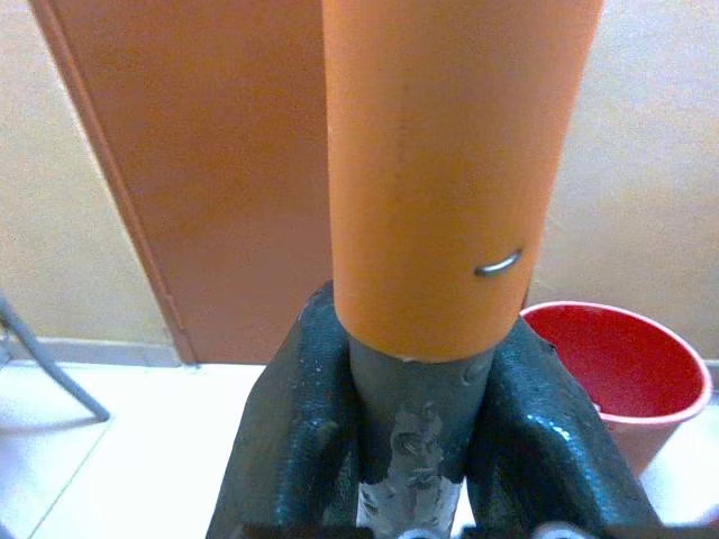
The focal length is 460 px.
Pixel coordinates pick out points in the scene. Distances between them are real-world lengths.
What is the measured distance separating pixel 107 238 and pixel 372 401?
1.064 metres

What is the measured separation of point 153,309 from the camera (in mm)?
1073

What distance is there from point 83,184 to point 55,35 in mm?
272

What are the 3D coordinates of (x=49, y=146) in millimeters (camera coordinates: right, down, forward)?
(-604, -237, 867)

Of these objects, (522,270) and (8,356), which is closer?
(522,270)

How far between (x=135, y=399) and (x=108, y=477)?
0.635ft

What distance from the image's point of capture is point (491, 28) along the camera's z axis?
0.163ft

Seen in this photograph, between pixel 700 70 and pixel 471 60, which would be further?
pixel 700 70

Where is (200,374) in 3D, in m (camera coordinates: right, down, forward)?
(-0.405, 0.258, 1.123)

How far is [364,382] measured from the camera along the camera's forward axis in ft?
0.210

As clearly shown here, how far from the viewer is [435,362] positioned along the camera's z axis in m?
0.059

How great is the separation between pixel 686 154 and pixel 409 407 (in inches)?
34.60

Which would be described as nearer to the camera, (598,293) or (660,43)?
(660,43)

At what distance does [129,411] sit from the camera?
3.410ft

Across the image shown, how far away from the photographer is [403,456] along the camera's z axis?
6.9 centimetres

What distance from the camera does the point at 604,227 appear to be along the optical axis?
83.7 cm

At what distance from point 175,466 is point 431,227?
1030 mm

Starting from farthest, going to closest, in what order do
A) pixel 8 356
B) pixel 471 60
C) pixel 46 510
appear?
pixel 8 356 → pixel 46 510 → pixel 471 60

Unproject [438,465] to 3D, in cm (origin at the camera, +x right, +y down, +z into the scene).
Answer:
(1.1, 3.0, 7.0)

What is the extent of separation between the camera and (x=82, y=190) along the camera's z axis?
2.995 ft

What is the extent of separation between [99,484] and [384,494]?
105.8 centimetres

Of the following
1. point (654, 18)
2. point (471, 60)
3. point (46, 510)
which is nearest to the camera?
point (471, 60)

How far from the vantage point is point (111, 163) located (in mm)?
873
